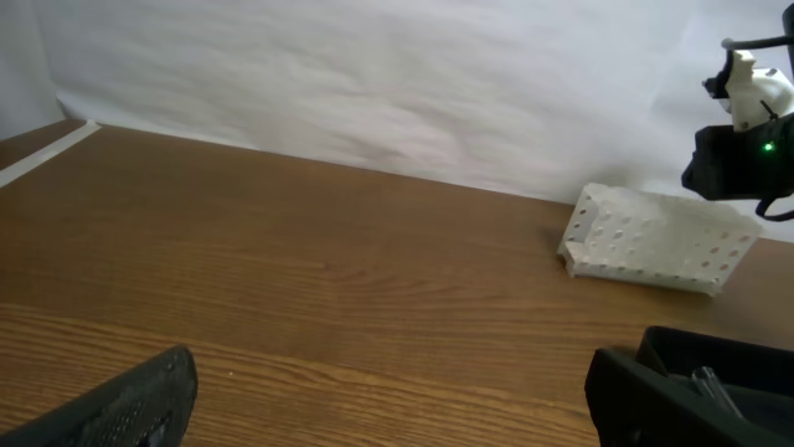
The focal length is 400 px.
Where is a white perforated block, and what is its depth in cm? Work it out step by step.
Position in the image: (646, 237)
Edges: (567, 227), (743, 255)
Apparent size = √((743 − 567)² + (255 − 227)²) = 178 px
True size ≈ 19.2 cm
Distance = focal length × true size ÷ apparent size = 400 × 19.2 ÷ 178 = 43.1 cm
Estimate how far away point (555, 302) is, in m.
0.41
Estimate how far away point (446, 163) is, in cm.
62.6
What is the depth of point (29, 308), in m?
0.31
